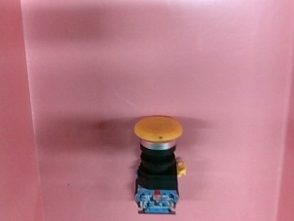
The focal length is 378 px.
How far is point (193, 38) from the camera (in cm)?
30.6
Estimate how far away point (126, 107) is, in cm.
32.5
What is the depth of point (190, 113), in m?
0.325
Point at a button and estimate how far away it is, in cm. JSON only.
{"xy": [158, 164], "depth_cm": 30.7}
